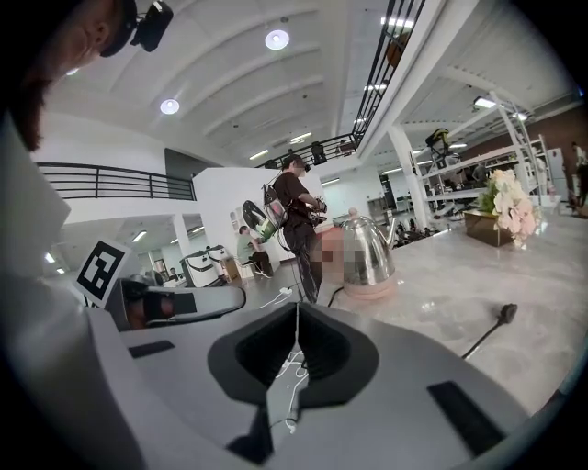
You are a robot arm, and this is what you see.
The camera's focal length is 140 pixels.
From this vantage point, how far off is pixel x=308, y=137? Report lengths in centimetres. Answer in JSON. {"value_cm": 621.9}
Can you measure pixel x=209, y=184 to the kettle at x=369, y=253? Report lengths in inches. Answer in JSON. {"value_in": 184.4}
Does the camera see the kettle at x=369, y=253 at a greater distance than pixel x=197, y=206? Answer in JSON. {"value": false}
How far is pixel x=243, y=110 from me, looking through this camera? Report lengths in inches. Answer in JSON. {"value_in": 160.8}
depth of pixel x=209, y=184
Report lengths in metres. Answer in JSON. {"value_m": 3.709}
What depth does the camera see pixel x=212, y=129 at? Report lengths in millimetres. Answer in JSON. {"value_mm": 4466}
